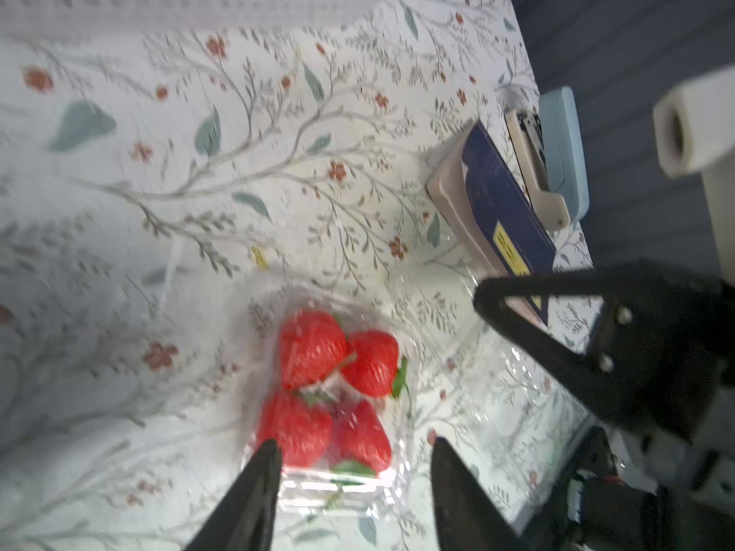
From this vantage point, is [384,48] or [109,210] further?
[384,48]

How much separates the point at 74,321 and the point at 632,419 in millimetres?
236

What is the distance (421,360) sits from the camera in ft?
0.854

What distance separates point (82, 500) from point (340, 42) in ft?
1.054

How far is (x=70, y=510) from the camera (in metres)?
0.129

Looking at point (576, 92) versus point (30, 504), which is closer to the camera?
point (30, 504)

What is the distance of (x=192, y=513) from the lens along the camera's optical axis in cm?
15.4

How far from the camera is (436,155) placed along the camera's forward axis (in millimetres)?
317

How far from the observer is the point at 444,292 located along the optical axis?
29.0 centimetres

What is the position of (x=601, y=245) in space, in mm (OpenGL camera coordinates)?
(383, 46, -547)

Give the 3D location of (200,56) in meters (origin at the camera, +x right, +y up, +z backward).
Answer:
(-0.105, 0.128, -0.194)

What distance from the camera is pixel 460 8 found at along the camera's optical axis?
1.291ft

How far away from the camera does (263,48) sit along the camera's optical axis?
8.74 inches

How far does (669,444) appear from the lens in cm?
11.1

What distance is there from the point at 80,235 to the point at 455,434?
280mm

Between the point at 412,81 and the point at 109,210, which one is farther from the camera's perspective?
the point at 412,81

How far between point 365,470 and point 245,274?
0.125m
